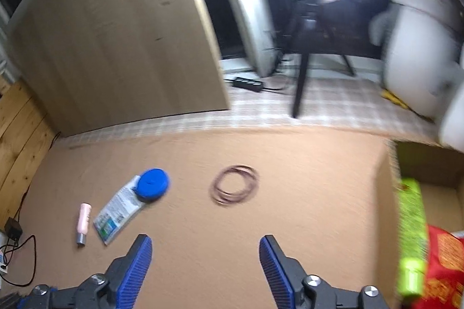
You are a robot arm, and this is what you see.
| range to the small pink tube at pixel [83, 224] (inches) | 11.8 |
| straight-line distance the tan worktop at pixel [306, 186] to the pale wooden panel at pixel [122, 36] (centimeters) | 37.3 |
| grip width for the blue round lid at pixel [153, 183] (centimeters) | 5.5 |
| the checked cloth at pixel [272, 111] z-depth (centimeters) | 30.9 |
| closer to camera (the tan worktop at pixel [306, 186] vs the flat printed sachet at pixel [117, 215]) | tan worktop |
